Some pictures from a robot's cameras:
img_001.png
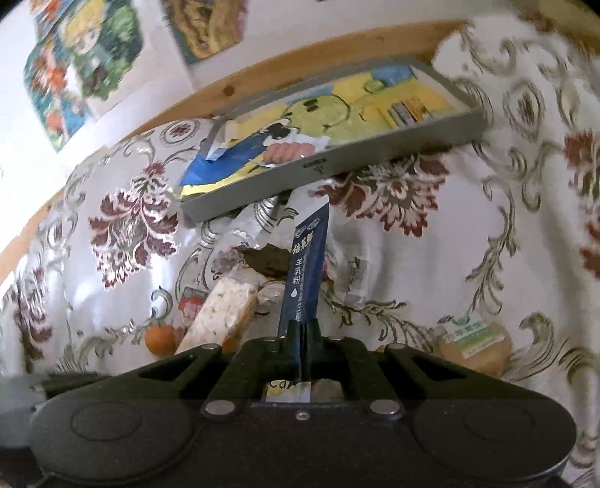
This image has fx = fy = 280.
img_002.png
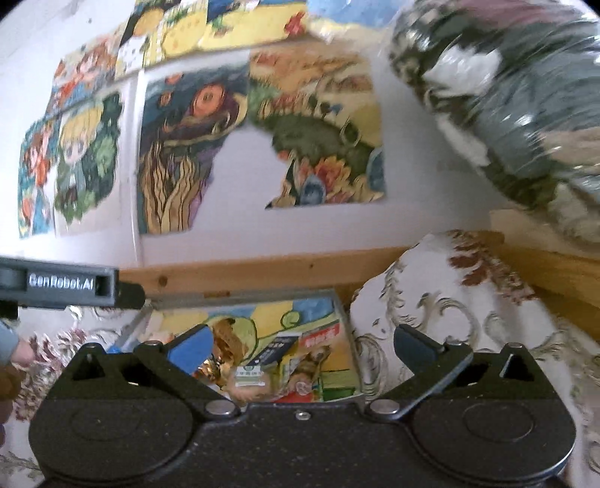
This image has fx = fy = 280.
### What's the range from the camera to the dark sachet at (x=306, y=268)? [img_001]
0.162 m

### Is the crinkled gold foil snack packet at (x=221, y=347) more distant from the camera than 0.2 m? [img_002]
yep

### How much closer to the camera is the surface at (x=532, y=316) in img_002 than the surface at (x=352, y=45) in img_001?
0.139 m

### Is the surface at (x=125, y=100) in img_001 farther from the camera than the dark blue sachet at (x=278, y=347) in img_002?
yep

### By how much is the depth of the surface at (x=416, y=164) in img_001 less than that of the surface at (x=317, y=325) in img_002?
0.192 m

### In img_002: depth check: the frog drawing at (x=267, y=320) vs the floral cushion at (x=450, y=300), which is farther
the frog drawing

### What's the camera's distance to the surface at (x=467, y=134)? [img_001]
0.226 m

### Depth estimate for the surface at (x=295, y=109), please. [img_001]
0.415 m

